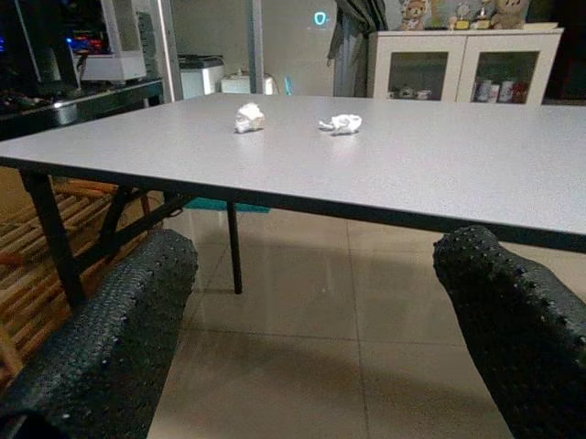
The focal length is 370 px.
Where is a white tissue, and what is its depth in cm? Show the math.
Location: (249, 116)
Edges: (235, 117), (264, 117)
Span in pixels = 264 - 235 = 29 px
Physical span ≈ 4.8 cm
Depth = focal length × physical span / span in pixels = 370 × 4.8 / 29 = 61.2 cm
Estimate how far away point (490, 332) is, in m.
0.079
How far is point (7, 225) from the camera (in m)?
0.863
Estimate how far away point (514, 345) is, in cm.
7.1
